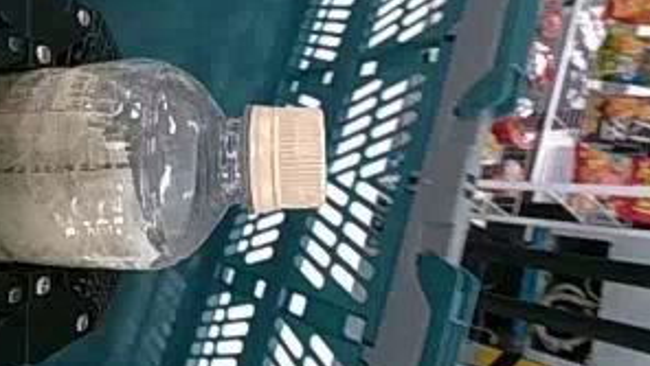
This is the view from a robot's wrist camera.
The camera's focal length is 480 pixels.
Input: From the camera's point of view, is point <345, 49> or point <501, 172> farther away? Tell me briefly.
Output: I'd go with point <501, 172>.
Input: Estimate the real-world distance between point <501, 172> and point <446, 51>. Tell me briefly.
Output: Best guess: 118.1 cm.
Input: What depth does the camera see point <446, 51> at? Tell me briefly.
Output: The depth is 28.7 cm.
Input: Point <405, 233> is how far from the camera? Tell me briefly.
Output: It's 25.9 cm away.
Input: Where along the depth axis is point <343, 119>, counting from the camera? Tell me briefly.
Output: Looks like 33.9 cm.
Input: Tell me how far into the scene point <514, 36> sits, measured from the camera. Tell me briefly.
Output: About 25.3 cm.
